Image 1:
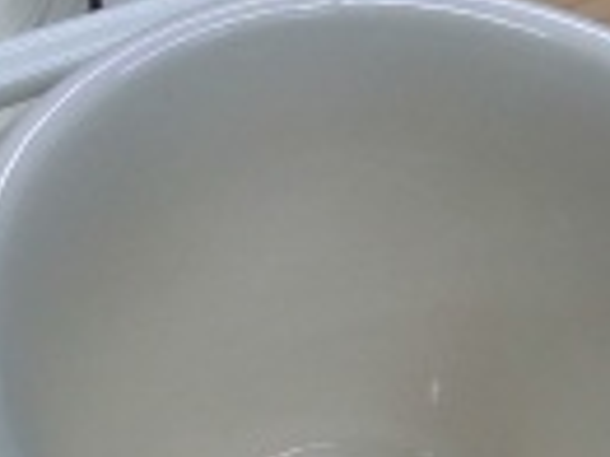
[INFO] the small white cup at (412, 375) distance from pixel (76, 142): 52 millimeters
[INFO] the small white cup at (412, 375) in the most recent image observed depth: 121 millimeters
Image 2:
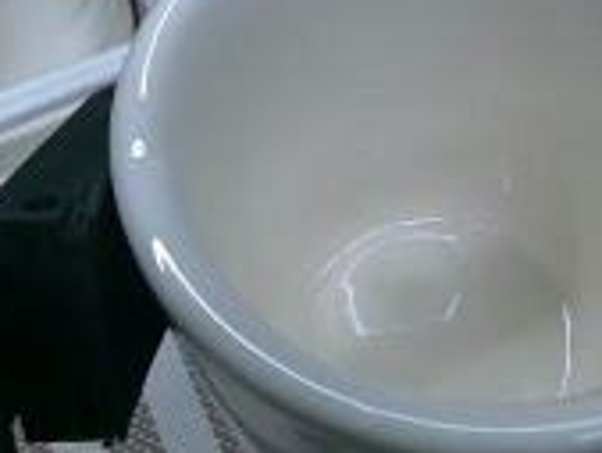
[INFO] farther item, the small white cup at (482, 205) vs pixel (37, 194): the small white cup at (482, 205)
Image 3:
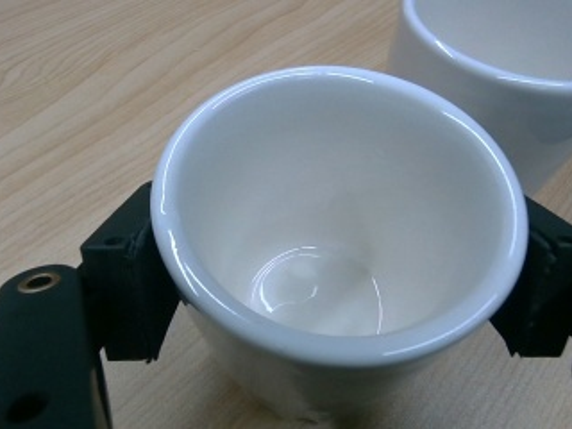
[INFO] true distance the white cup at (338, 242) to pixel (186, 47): 150 millimeters
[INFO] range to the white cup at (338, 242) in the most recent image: 121 millimeters
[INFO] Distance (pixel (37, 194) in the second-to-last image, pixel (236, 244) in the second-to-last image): 31 millimeters
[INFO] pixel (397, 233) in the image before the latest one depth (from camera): 132 millimeters
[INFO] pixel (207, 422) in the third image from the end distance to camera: 117 millimeters
